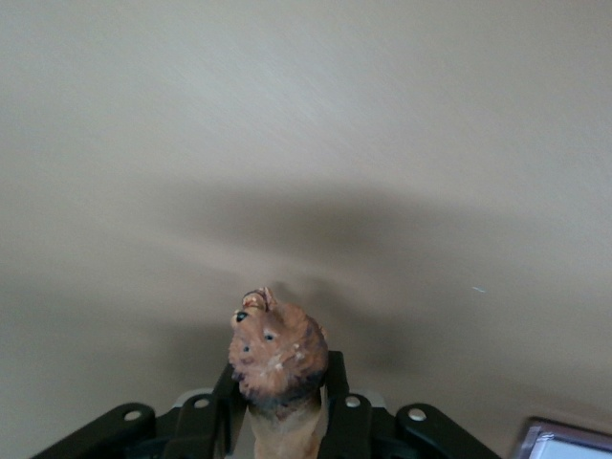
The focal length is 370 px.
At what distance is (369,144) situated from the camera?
19.3 centimetres

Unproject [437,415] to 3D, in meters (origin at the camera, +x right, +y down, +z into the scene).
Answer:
(0.038, 0.054, 0.109)

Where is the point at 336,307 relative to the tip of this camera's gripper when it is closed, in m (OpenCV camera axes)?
(0.026, -0.020, 0.049)

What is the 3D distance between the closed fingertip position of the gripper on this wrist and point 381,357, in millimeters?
77

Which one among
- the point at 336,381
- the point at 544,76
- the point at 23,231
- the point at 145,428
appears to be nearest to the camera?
the point at 145,428

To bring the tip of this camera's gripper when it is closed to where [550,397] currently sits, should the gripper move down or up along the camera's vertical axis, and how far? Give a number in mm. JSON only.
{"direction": "down", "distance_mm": 37}

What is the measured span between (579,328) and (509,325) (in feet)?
0.132

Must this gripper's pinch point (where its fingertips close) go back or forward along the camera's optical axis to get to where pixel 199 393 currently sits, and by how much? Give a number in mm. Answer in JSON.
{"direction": "back", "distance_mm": 39}

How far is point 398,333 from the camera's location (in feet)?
0.707

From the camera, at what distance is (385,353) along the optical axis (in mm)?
218

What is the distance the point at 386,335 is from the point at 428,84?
0.139 meters

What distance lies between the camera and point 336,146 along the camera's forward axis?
0.194 meters

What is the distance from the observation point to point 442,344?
217mm

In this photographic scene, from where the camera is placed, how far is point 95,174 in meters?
0.199

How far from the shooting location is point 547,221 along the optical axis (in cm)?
19.9

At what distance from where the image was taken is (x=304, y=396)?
0.404 ft

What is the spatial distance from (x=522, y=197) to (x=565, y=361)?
10.4cm

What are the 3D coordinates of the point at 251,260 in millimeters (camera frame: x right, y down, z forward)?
(-32, 15, 208)

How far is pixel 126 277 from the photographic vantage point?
21.1cm

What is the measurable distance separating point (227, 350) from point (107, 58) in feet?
0.559

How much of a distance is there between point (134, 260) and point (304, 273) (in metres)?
0.097

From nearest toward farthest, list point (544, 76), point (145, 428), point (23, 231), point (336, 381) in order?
point (145, 428)
point (336, 381)
point (544, 76)
point (23, 231)

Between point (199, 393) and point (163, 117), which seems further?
point (163, 117)

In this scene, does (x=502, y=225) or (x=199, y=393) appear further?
(x=502, y=225)

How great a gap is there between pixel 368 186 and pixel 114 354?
0.591 feet

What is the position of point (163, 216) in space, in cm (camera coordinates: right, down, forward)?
(-8.0, -0.9, 20.3)
